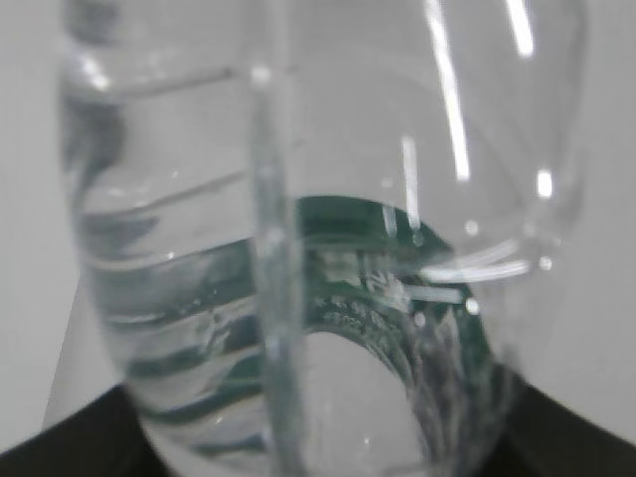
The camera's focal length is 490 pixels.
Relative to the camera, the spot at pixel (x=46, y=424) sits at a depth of 0.43 m.
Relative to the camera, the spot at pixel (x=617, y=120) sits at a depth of 0.34 m.
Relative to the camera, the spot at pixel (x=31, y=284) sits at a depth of 0.42 m.
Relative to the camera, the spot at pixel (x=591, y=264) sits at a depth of 0.34 m.
